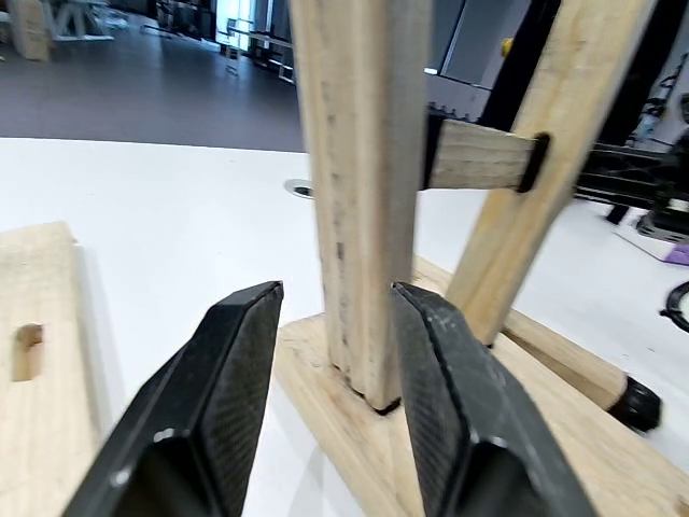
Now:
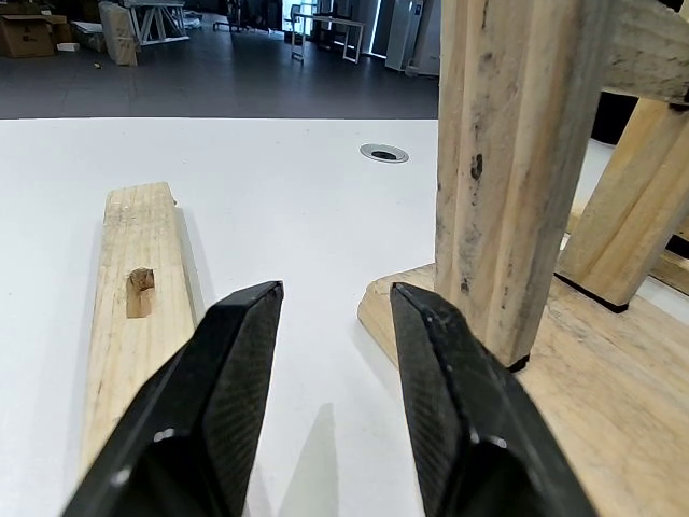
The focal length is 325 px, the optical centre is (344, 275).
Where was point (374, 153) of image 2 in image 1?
[297, 189]
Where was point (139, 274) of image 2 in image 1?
[27, 330]
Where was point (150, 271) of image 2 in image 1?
[39, 327]
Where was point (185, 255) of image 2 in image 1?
[83, 302]
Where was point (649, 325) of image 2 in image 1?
[506, 360]
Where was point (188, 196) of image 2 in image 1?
[92, 233]
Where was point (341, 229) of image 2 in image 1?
[257, 271]
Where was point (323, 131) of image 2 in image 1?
[248, 164]
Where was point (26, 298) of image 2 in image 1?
out of view
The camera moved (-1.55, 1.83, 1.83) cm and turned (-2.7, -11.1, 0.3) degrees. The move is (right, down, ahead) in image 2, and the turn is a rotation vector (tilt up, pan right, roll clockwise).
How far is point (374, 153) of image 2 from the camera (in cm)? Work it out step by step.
Match in image 1: (297, 189)
Lens distortion: small
Without the rotation = (297, 189) rotated by (2.7, 11.1, -0.3) degrees = (360, 173)
Disparity in y = 173 − 153 = 20 px
Pixels from centre = 173 − 275 = -102 px
Depth = (focal length × move down − pixels from centre × move ahead) / disparity = (325 × 1.83 − (-102) × 1.83) / 20 = (594.75 − (-186.66)) / 20 = 781.41 / 20 = 39.1 cm
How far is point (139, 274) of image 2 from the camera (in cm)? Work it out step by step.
Match in image 1: (27, 330)
Lens distortion: small
Without the rotation = (27, 330) rotated by (2.7, 11.1, -0.3) degrees = (133, 309)
Disparity in y = 309 − 274 = 35 px
Pixels from centre = 309 − 275 = 34 px
Depth = (focal length × move down − pixels from centre × move ahead) / disparity = (325 × 1.83 − 34 × 1.83) / 35 = (594.75 − 62.22) / 35 = 532.53 / 35 = 15.2 cm
